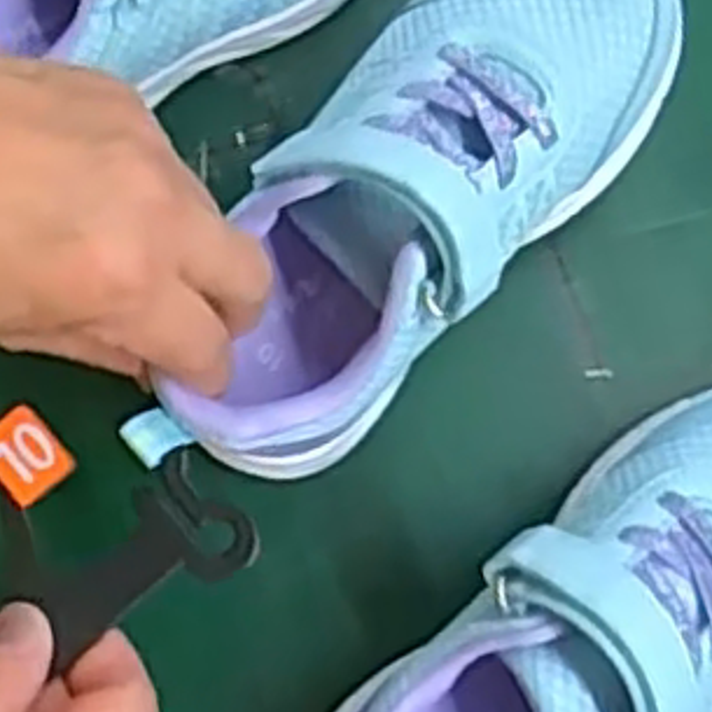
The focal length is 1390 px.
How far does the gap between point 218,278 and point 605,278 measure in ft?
0.492

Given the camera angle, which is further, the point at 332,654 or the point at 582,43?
the point at 332,654

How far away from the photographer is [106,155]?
0.317m

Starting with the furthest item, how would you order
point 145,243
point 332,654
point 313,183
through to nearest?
point 332,654
point 313,183
point 145,243

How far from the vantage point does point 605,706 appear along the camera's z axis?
349mm

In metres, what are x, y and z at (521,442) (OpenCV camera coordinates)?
(0.051, 0.026, 0.431)

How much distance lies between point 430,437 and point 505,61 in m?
0.122

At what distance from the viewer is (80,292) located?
310mm

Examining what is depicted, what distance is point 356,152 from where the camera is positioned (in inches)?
13.72

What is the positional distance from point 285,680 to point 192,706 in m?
0.028

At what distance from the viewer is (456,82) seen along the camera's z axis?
0.373m

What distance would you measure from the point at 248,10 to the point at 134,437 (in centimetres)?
14.4

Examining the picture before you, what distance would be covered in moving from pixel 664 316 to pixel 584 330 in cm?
2.5

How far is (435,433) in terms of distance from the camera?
1.423ft

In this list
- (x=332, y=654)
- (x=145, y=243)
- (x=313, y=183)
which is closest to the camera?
(x=145, y=243)

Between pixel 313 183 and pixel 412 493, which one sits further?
pixel 412 493

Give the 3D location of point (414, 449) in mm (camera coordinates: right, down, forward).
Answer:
(18, 29, 433)

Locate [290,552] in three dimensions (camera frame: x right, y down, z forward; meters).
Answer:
(-0.020, 0.059, 0.425)

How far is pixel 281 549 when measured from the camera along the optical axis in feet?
1.396

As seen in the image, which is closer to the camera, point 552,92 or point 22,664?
point 22,664

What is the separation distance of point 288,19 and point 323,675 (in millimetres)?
203

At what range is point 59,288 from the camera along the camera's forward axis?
1.013 ft

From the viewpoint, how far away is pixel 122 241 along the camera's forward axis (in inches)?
12.28
